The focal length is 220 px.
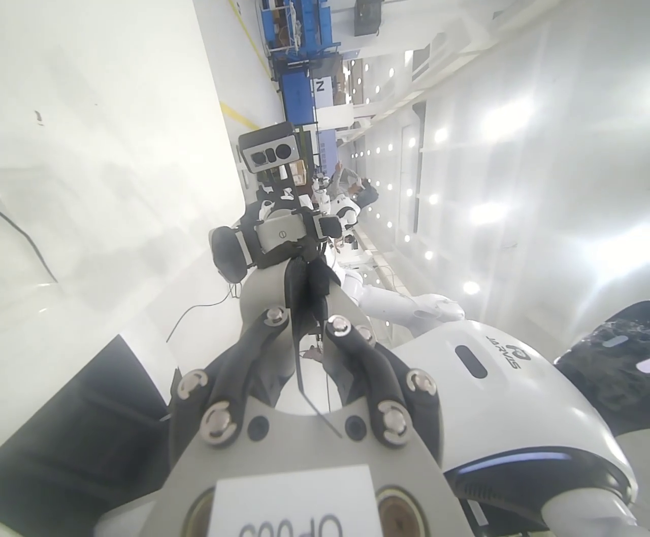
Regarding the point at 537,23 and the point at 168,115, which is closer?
the point at 168,115

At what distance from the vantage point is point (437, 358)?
0.440 meters

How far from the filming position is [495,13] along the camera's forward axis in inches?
150.89

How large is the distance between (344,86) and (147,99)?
700.1cm

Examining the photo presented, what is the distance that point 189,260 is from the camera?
1.321 feet

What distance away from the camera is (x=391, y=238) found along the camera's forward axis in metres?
7.059

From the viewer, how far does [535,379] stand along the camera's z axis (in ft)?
1.174

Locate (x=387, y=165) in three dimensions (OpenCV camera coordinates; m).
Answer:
(2.221, -2.988, 6.691)

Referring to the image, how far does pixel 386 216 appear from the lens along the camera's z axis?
7088mm

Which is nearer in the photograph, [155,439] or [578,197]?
[155,439]

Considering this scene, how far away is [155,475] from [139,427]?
0.121 metres

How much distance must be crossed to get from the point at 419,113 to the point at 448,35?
4.797ft

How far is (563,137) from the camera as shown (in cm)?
324.9

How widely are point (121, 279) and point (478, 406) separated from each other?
0.533 meters

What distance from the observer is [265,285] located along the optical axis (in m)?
0.116

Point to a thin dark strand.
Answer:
(321, 416)

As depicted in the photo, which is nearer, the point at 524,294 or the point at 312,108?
the point at 524,294

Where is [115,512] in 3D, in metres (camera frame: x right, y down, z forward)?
(-0.410, 0.509, 0.468)
